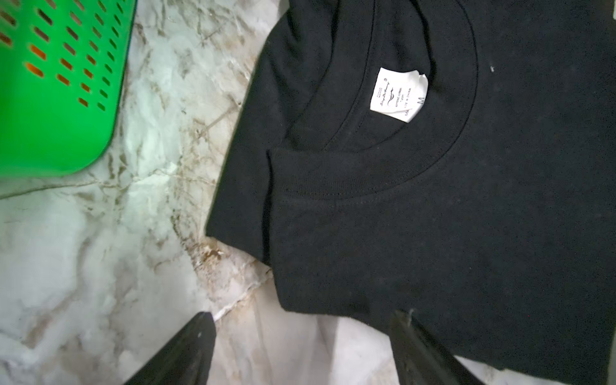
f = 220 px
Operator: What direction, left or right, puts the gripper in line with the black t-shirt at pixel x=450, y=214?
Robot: Right
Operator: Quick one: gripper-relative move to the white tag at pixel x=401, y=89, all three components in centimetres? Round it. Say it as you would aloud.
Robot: Right by six centimetres / up by eight centimetres / forward by ten centimetres
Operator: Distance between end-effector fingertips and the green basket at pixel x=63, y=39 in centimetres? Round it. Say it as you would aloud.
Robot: Seventeen centimetres
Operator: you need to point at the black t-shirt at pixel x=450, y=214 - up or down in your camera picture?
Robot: Up
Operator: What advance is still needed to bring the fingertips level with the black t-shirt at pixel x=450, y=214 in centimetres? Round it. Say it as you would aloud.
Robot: Five centimetres
